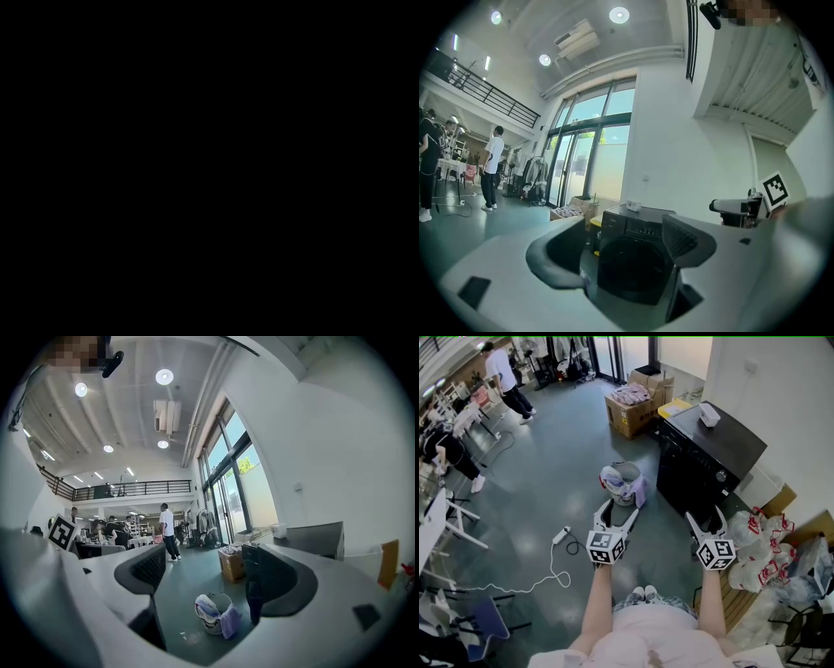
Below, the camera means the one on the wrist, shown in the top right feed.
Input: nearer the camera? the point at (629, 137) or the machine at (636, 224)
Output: machine at (636, 224)
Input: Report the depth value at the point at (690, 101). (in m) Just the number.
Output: 1.5
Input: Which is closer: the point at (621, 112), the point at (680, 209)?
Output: point at (680, 209)
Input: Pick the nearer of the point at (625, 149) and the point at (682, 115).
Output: point at (682, 115)
